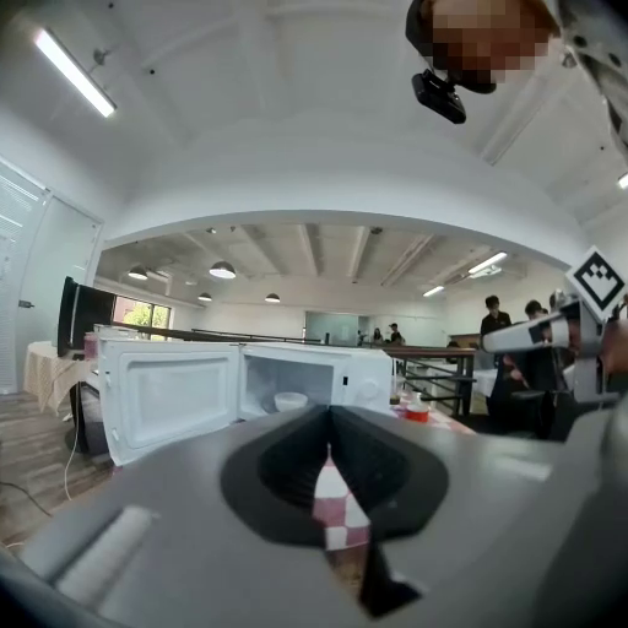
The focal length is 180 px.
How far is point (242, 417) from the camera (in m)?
0.509
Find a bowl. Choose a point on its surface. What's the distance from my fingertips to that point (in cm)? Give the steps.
Where the fingertips would meet: pixel (334, 399), depth ≈ 11.0 cm
Bowl: pixel (291, 400), depth ≈ 51.7 cm
Ahead = object depth − fingertip depth = 51.7 − 11.0 = 40.7 cm
Right of the fingertips ≈ -9.7 cm
Down from the fingertips ≈ 20.4 cm
Straight-line distance = √(ahead² + right² + down²) = √(40.7² + (-9.7)² + 20.4²) = 46.5 cm
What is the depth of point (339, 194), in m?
1.479
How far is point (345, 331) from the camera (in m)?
5.631
